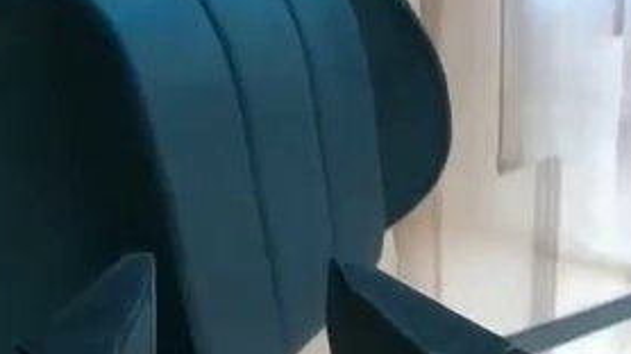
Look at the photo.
Determine whether pixel <491, 352> or pixel <611, 121> is closer to the camera.
A: pixel <491, 352>
B: pixel <611, 121>
Answer: A: pixel <491, 352>
Where along the depth axis is pixel <486, 189>, counting from the camera?
A: 15.2 centimeters
B: 29.7 centimeters
Answer: B: 29.7 centimeters
What is the depth value of pixel <423, 318>?
A: 21.8 centimeters
B: 13.8 centimeters
C: 8.7 centimeters
Answer: C: 8.7 centimeters
Pixel <545, 341> vs pixel <141, 289>: how much deeper into the scene is the first?
A: 13.0 centimeters
B: 26.0 centimeters
C: 6.5 centimeters
D: 3.3 centimeters
Answer: B: 26.0 centimeters
distance from camera to pixel <55, 87>?
A: 16.0 centimeters
B: 32.8 centimeters
Answer: A: 16.0 centimeters
